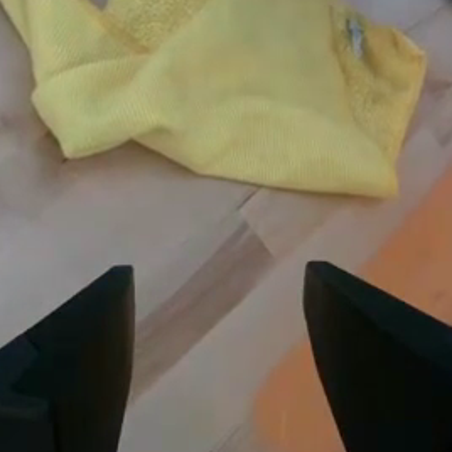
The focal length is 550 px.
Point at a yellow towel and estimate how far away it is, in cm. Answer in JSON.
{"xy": [213, 71], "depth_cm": 29.2}
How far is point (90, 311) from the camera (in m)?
0.082
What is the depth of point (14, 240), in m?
0.261
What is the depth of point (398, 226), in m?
0.333
